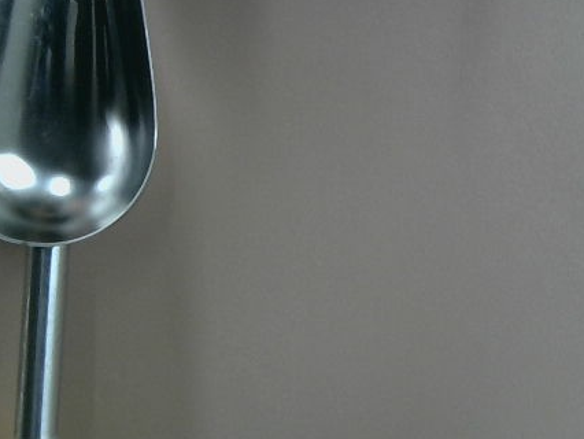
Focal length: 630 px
What's the range from the camera to the spot at [383, 98] (centimeters)?
~32.6 cm
Depth to the spot at [54, 173], please. Give it in centimeters.
~30.6 cm
Estimate the distance that separates the spot at [129, 338] and the spot at [335, 376]. Give it in centimeters.
~11.5 cm
Estimate the distance from the camera to the spot at [324, 420]. Give it in centimeters.
~36.5 cm
is the camera less than 20 cm away from the spot at [448, 313]
True or false?
false
what's the real distance the spot at [383, 98] to the spot at [448, 313]
Give it in centimeters.
~12.5 cm
